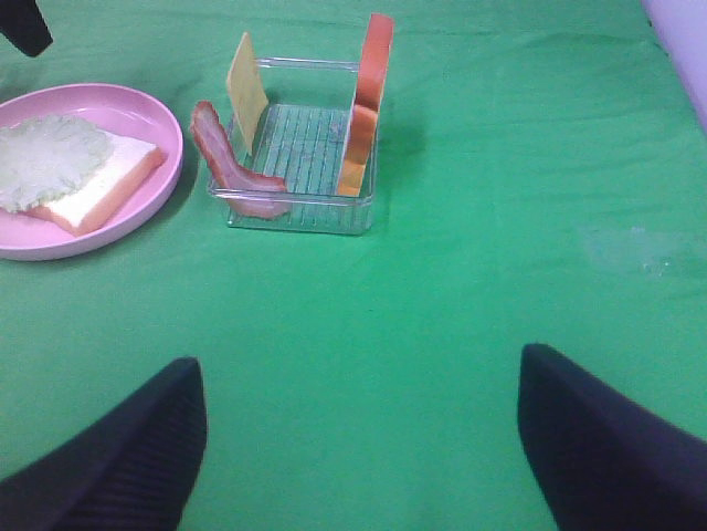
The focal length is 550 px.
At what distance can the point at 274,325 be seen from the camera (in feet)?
1.335

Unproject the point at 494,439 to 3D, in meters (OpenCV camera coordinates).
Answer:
(0.090, 0.124, 0.356)

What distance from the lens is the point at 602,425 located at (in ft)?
0.305

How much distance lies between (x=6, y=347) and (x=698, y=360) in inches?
19.20

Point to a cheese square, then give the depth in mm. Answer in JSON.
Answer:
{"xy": [248, 83], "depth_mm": 517}

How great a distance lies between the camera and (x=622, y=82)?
61.1cm

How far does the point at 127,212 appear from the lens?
1.542ft

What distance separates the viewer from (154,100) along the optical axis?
528mm

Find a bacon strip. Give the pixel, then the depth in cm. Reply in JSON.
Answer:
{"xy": [220, 155], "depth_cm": 44.5}

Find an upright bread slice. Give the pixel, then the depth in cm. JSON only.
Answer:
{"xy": [369, 106], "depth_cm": 41.5}

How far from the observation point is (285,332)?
40.3 cm

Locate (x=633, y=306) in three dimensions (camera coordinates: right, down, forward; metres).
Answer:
(0.212, 0.046, 0.423)

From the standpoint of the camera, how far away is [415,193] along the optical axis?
49.7cm

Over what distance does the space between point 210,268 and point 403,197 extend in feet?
0.585

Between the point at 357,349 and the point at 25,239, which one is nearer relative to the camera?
the point at 357,349

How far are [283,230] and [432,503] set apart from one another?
9.41 inches

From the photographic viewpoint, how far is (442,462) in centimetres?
34.6

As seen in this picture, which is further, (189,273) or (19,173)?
(19,173)

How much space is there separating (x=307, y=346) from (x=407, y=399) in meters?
0.079

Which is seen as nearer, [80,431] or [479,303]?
[80,431]
